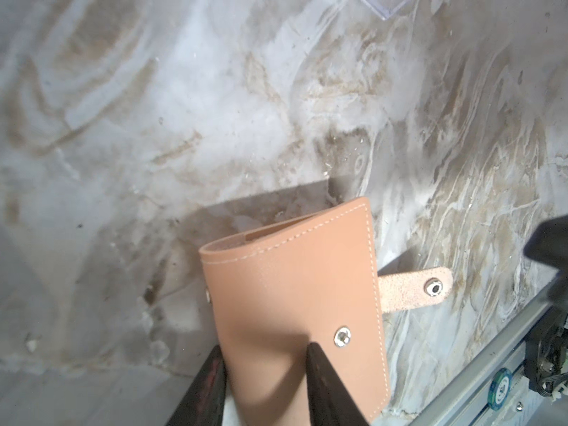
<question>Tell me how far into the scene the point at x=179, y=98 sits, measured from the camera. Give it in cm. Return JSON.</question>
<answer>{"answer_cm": 7.9}</answer>
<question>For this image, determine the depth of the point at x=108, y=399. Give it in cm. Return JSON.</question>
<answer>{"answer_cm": 7.4}</answer>
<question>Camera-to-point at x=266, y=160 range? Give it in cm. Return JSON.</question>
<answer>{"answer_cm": 9.8}</answer>
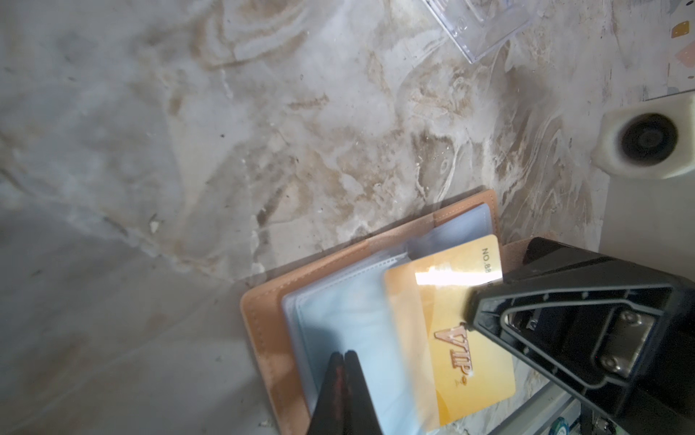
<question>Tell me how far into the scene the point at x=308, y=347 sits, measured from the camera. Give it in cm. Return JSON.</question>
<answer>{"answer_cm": 9.7}</answer>
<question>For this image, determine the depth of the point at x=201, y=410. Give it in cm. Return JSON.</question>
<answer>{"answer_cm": 8.6}</answer>
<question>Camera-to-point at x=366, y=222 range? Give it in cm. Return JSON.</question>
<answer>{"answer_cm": 11.7}</answer>
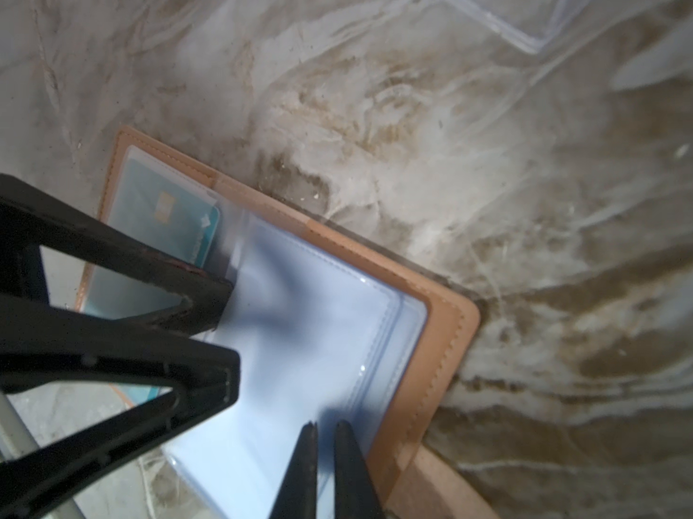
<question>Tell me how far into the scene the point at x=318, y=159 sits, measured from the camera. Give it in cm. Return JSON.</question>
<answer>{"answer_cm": 10.8}</answer>
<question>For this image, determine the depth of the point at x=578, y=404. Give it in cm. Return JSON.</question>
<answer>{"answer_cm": 8.1}</answer>
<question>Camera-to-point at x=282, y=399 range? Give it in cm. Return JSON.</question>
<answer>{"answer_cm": 10.8}</answer>
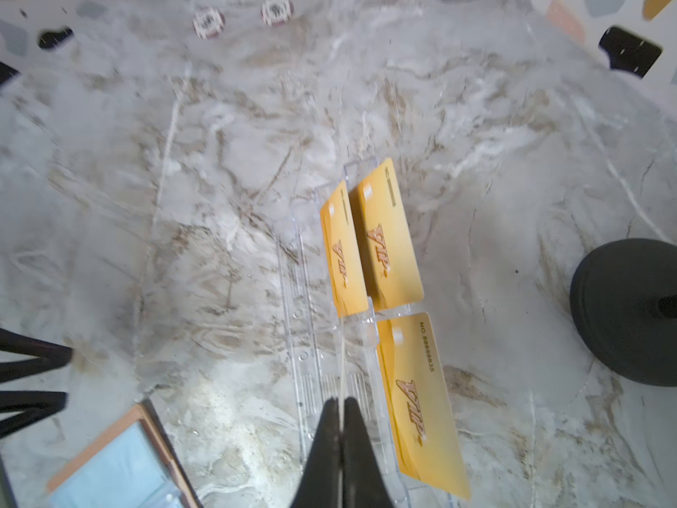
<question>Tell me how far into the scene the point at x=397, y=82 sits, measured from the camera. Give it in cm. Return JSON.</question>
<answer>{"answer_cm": 31.8}</answer>
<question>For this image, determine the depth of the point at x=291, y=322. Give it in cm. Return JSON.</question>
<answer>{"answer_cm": 27.3}</answer>
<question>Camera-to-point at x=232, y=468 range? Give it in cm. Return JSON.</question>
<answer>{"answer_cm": 25.2}</answer>
